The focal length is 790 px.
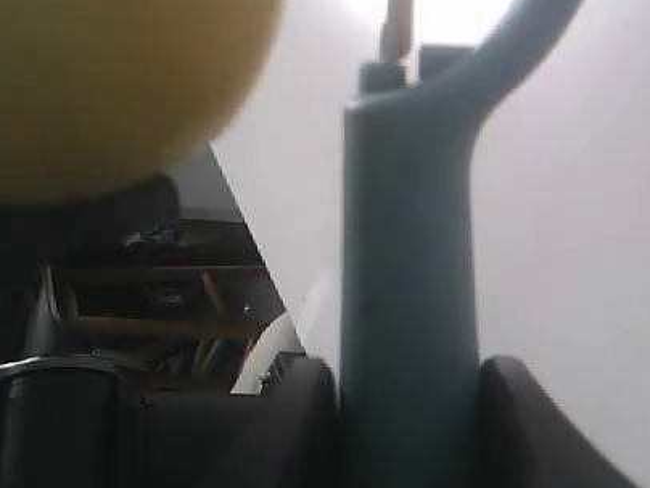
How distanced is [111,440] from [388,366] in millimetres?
332

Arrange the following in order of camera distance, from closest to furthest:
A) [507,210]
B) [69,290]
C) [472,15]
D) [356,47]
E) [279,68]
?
1. [507,210]
2. [472,15]
3. [356,47]
4. [279,68]
5. [69,290]

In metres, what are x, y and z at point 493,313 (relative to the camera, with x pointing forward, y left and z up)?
(0.339, -0.072, -0.030)

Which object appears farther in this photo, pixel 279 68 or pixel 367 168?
pixel 279 68

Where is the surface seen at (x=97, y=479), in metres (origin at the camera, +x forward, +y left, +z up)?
(0.393, 0.106, -0.110)

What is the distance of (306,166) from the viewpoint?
54.8 centimetres

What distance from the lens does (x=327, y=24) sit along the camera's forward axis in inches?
21.87

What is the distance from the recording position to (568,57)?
0.319 meters

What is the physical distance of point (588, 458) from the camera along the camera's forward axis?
0.286ft

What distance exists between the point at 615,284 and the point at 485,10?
166 millimetres

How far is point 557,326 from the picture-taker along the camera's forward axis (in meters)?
0.302

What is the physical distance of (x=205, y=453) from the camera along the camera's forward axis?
424 millimetres

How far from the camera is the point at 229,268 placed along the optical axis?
6.909 ft

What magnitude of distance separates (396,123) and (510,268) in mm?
240

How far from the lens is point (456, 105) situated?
0.348ft

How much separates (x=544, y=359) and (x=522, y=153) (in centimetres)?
9.0

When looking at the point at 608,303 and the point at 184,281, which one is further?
the point at 184,281

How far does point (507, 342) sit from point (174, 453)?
7.39 inches

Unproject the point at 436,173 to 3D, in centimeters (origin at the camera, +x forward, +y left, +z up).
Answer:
(10.5, -1.5, 0.9)

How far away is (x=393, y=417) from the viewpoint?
102 mm

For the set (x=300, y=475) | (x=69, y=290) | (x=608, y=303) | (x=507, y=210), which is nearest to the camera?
(x=300, y=475)

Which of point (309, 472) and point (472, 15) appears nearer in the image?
point (309, 472)
